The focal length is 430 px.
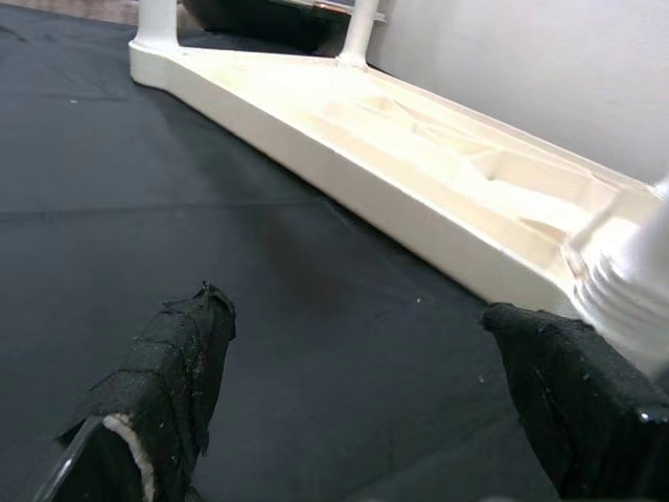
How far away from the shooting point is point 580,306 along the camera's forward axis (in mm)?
231

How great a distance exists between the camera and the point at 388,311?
25.0cm

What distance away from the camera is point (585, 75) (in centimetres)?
59.9

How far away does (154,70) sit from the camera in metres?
0.478

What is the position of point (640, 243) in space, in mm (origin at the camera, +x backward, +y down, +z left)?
(-203, -5, -149)

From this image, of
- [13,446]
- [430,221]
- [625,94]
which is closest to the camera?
[13,446]

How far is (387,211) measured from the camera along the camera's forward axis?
1.035 ft

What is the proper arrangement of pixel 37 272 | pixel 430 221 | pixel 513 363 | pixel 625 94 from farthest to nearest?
pixel 625 94 > pixel 430 221 > pixel 37 272 > pixel 513 363

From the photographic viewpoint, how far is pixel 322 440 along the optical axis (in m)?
0.171

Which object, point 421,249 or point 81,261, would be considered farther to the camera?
point 421,249

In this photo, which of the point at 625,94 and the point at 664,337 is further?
the point at 625,94

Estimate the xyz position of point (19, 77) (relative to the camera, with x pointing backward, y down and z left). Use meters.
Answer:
(-0.420, -0.178, 0.321)

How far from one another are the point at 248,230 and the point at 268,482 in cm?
17.1

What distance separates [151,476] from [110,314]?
15.9 cm

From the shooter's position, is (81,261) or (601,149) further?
(601,149)

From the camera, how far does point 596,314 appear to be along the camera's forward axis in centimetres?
22.3

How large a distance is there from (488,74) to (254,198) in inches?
22.39

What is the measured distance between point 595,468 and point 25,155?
0.372m

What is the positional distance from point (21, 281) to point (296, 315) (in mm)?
136

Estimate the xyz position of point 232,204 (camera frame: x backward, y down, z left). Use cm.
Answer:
(-31.1, -3.6, 7.8)

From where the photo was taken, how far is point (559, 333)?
7.8 cm

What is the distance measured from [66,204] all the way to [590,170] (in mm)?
508

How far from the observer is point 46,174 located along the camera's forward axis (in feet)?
0.944
